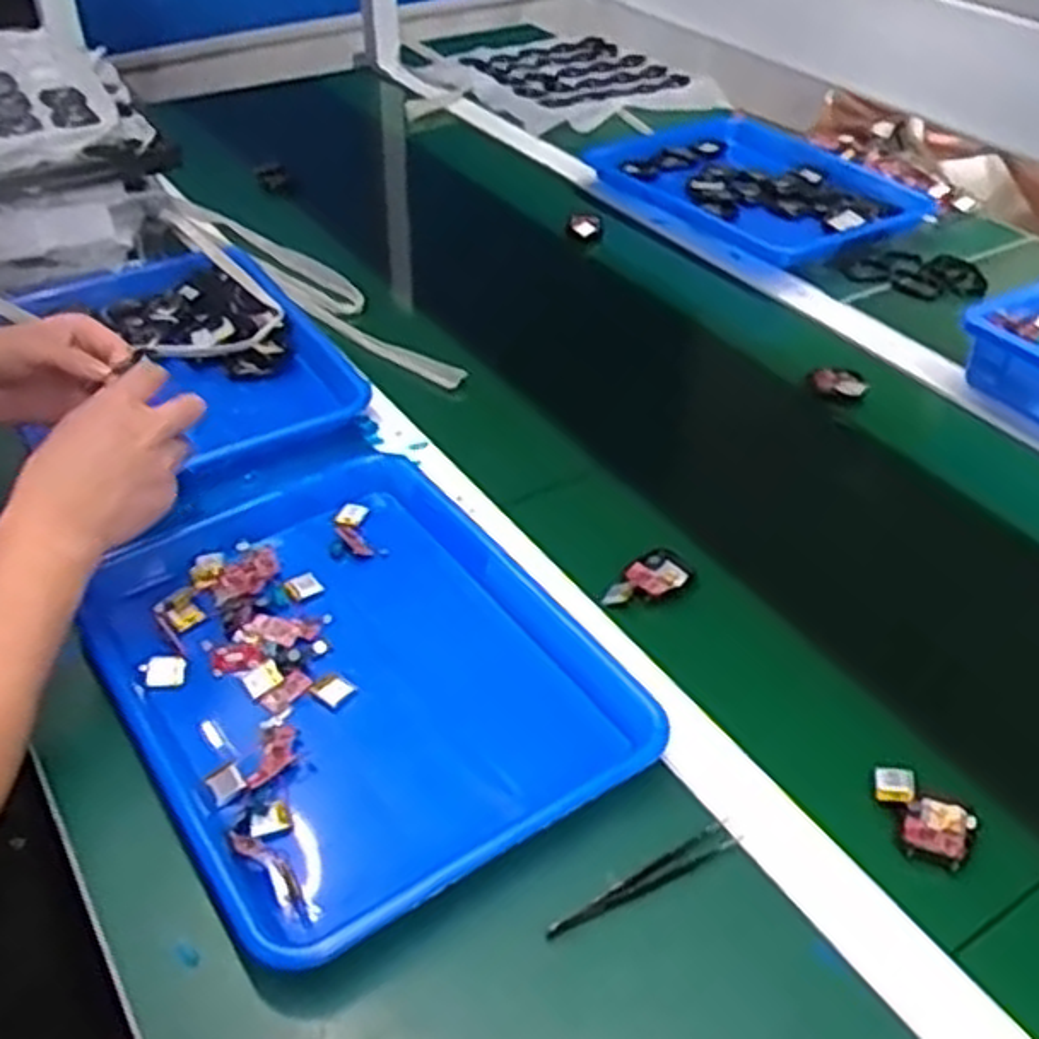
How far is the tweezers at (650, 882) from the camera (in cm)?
55.0
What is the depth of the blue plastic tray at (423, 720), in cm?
66.6
